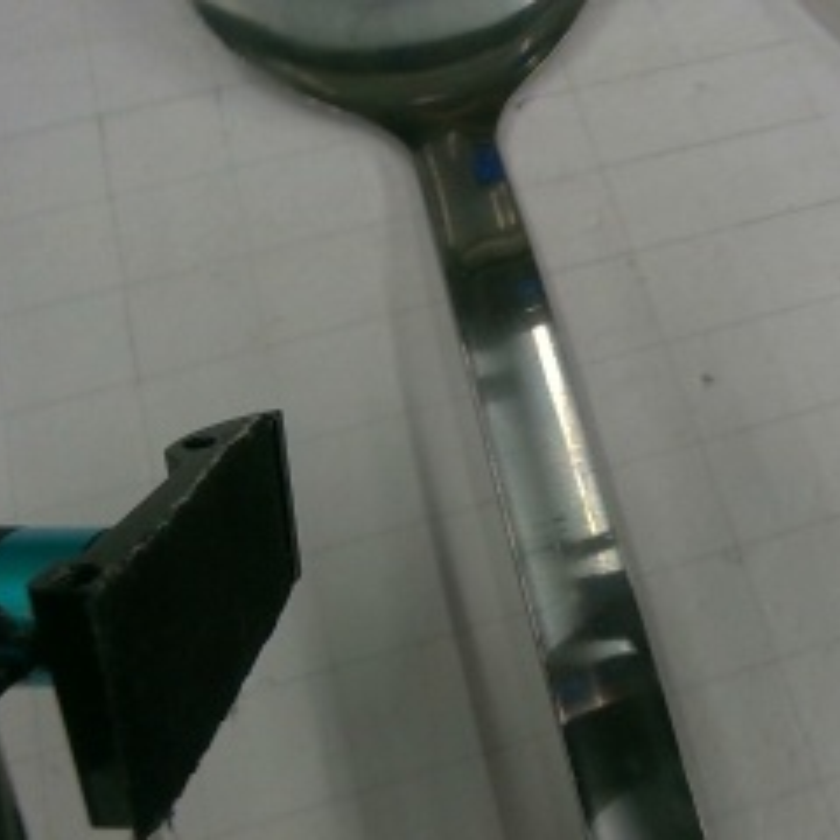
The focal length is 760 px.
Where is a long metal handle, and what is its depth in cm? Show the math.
Pixel: (540, 446)
Endpoints: (502, 503), (599, 476)
Size in pixels = sqrt((599 - 502)**2 + (503 - 476)**2) = 101 px
Actual size ~ 1.8 cm
Distance = focal length * actual size / size in pixels = 760 * 1.8 / 101 = 13.5 cm
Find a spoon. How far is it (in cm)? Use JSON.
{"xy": [421, 64], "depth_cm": 15.6}
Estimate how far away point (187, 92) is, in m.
0.157
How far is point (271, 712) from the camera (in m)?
0.124
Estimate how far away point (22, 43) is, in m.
0.159
